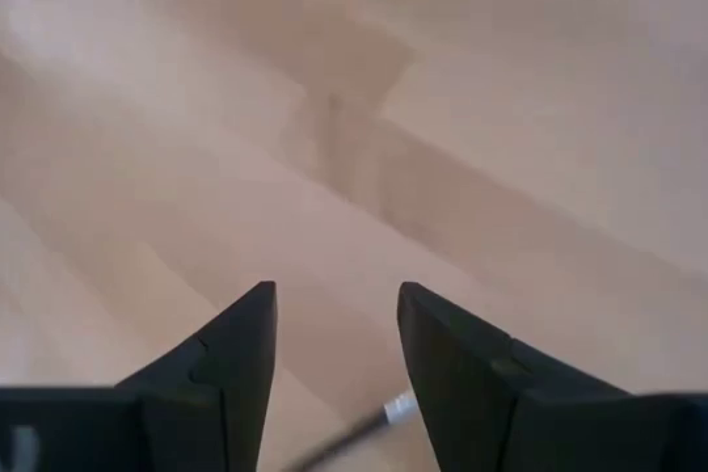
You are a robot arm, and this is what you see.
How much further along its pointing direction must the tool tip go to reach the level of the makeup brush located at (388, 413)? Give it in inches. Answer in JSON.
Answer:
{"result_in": 2.4}
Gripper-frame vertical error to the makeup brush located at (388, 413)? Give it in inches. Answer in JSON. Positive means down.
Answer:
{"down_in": 3.7}
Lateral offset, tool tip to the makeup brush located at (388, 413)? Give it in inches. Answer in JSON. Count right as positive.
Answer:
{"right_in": 1.2}
